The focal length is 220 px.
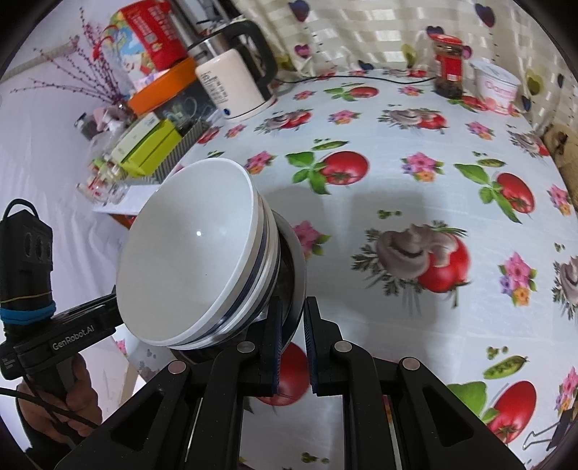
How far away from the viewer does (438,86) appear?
0.28 meters

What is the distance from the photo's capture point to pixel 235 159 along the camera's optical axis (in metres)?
0.38

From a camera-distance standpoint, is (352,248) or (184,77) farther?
(184,77)

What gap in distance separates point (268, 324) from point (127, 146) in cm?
56.6

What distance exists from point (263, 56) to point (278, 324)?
486 millimetres

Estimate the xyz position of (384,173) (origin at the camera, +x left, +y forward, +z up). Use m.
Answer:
(-0.118, 0.245, 0.089)

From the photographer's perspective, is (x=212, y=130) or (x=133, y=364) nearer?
(x=133, y=364)

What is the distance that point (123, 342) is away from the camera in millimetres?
272

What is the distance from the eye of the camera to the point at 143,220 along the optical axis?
0.449ft

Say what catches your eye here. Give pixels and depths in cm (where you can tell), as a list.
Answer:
- red-lidded jar (450,69)
- steel dish (299,268): 12.8 cm
- white tub (497,87)
- white kettle (235,87): 39.0 cm

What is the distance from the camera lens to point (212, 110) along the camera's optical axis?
0.60 metres

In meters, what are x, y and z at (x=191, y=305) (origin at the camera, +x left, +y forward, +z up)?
(0.067, 0.139, -0.041)

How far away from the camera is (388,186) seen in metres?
0.23

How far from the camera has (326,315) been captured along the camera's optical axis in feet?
0.64

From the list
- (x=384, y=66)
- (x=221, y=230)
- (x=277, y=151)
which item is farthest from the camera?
(x=384, y=66)

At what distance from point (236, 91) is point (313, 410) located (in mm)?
561

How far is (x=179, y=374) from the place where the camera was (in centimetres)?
5.9

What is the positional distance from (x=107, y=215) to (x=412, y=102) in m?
1.27
